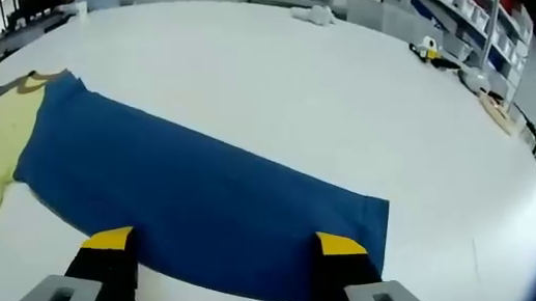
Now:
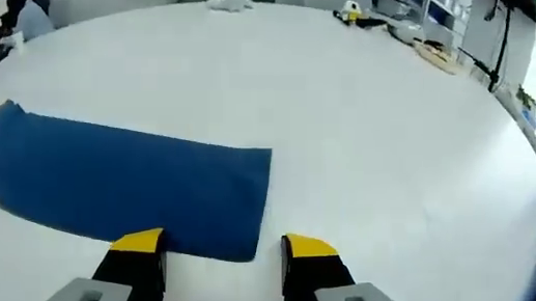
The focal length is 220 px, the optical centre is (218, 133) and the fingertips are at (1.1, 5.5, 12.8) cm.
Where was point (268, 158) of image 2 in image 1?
[386, 208]
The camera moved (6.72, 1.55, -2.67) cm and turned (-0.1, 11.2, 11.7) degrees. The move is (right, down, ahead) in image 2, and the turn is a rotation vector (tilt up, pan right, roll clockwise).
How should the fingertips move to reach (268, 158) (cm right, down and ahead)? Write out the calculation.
Match in image 1: (386, 208)
Lens distortion: too large to triangulate
Depth ≈ 16.9 cm
Right of the camera = (x − centre x) × depth / focal length = (268 − 218) × 16.9 / 220 = 3.8 cm
Down from the camera = (y − centre y) × depth / focal length = (158 − 133) × 16.9 / 220 = 1.9 cm
Offset = (right, down, depth) − fingertips = (3.8, 1.9, 16.9) − (1.1, 5.5, 12.8) = (2.7, -3.6, 4.1) cm
Would the fingertips close on that exact spot? no
